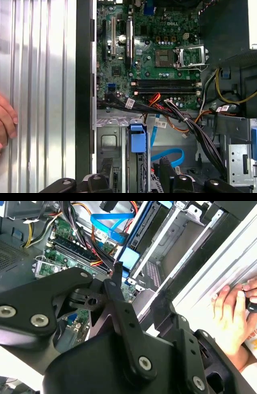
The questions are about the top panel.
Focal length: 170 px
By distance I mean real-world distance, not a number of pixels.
The vector from the point at (37,99) to the point at (123,84) has a length of 204 mm.
The vector from the point at (70,101) to the point at (110,96) has a length of 114 mm.
The vector from the point at (196,117) to the point at (47,114) has a length of 346 mm.
Measured from the camera, the point at (189,88) is 384 mm away.
